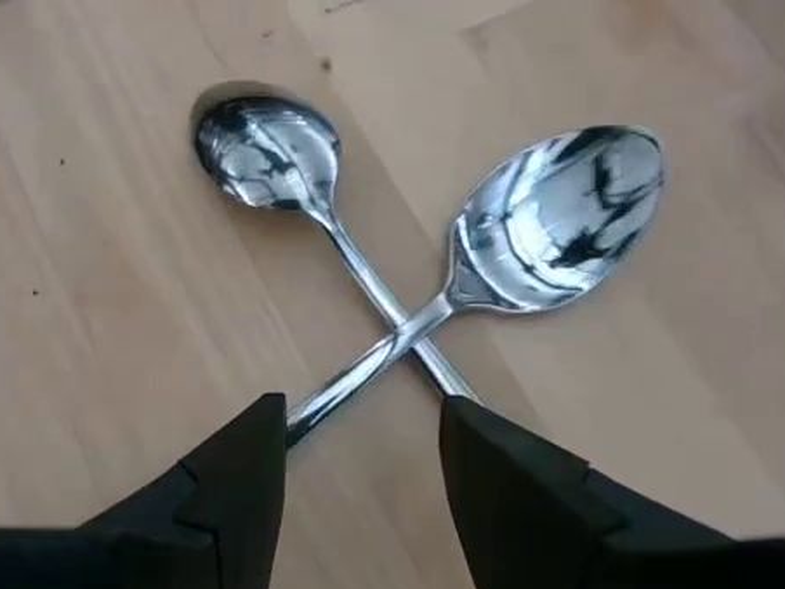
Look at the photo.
Input: Left or right: which way must the jaws travel to line up with the spoon seen at [551, 223]?
Output: right
Input: Along the gripper's forward direction, how far do the fingertips have left to the spoon seen at [551, 223]?
Output: 5.2 cm
